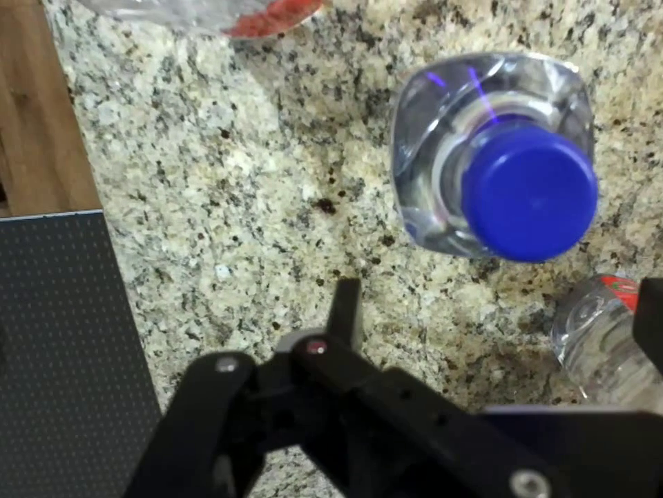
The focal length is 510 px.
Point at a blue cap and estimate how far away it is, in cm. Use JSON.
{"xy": [529, 177], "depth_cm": 10.7}
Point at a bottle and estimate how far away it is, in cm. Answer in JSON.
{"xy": [495, 182], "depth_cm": 10.7}
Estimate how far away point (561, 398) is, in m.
0.342
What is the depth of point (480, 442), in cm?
7.7
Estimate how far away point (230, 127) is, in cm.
28.1
